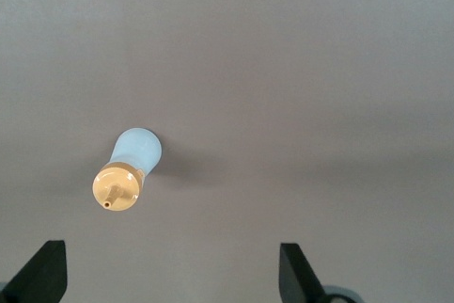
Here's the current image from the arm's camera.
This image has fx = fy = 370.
What's the straight-line gap from fingertip to the bottle? Answer in a sentence.
From the end effector fingertips to the bottle it is 0.330 meters.
